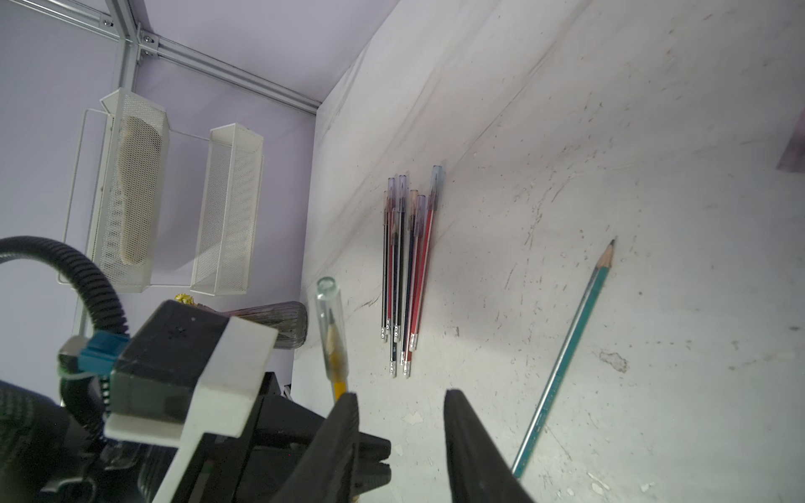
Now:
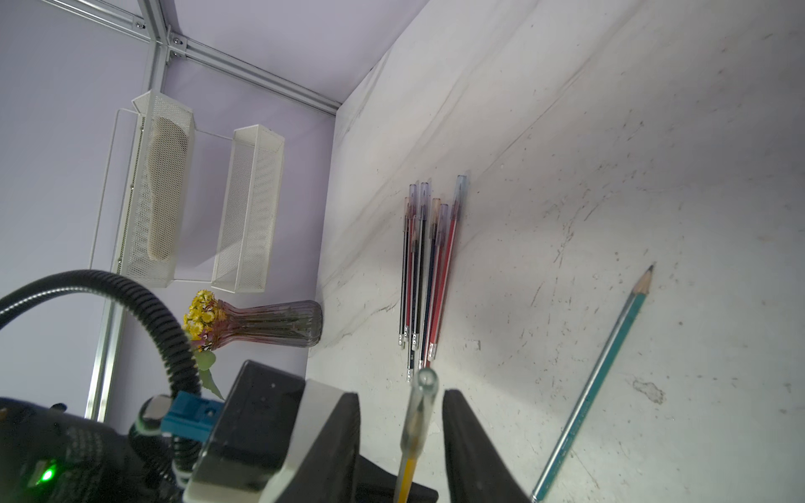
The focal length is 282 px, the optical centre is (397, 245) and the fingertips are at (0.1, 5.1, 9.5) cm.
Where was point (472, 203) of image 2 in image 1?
[448, 192]
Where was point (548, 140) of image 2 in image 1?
[517, 126]
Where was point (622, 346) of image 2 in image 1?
[589, 319]
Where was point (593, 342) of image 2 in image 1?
[562, 318]
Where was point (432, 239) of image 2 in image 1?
[411, 231]
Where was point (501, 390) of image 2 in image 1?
[479, 373]
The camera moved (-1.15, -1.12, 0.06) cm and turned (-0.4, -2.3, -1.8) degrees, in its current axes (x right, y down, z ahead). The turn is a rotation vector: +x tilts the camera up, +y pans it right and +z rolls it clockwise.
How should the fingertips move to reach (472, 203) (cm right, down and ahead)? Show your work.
Same point in image 1: (448, 192)
Lens distortion: small, but non-square pixels can throw off triangulation
Depth by eye ≈ 30.0 cm
Right of the camera ≈ 8.0 cm
Down from the camera ≈ -4.2 cm
From the fingertips = (right, down, depth) - fingertips = (8.0, -4.2, 30.0) - (0.1, 5.1, 9.5) = (7.9, -9.3, 20.5) cm
Between the fingers? no
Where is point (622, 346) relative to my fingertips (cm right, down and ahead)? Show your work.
Same point in image 1: (589, 319)
Lens distortion: small, but non-square pixels can throw off triangulation
Depth by eye ≈ 17.5 cm
Right of the camera ≈ 14.0 cm
Down from the camera ≈ 5.8 cm
From the fingertips = (right, down, depth) - fingertips = (14.0, 5.8, 17.5) - (0.1, 5.1, 9.5) = (13.9, 0.7, 8.0) cm
Between the fingers? no
